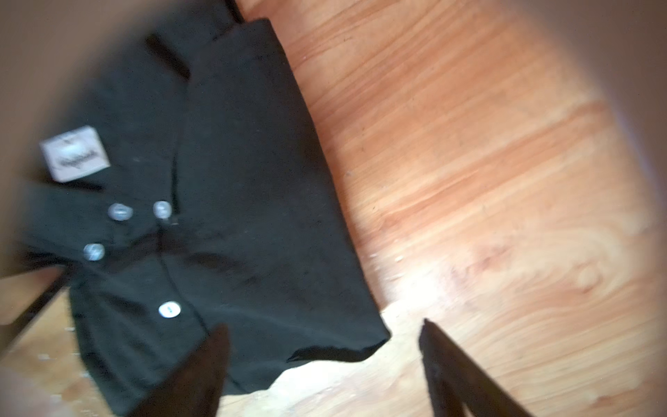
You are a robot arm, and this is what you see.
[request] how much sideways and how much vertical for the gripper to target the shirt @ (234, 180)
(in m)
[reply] left by 0.067; up by 0.028
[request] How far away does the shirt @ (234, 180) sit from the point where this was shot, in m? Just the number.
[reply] 0.166
